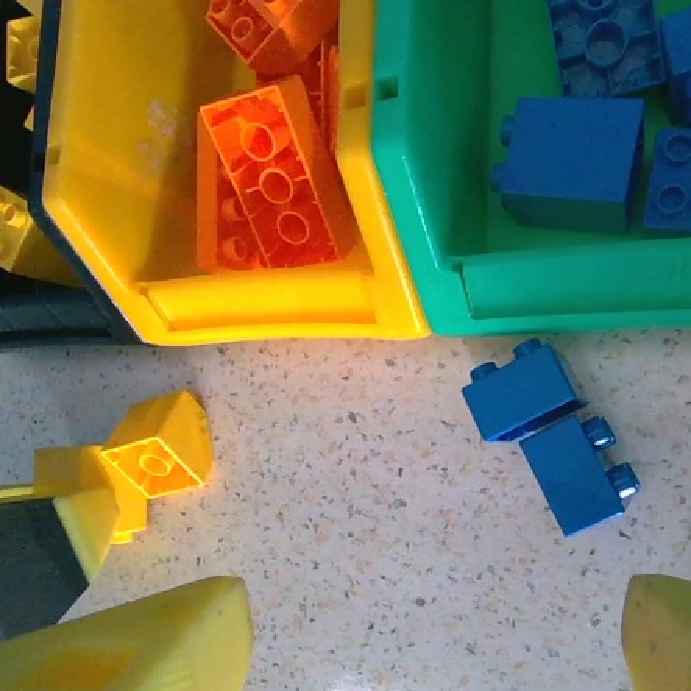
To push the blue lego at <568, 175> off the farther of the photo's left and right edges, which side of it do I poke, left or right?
right
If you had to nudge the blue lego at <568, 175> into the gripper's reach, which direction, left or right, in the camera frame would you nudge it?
left
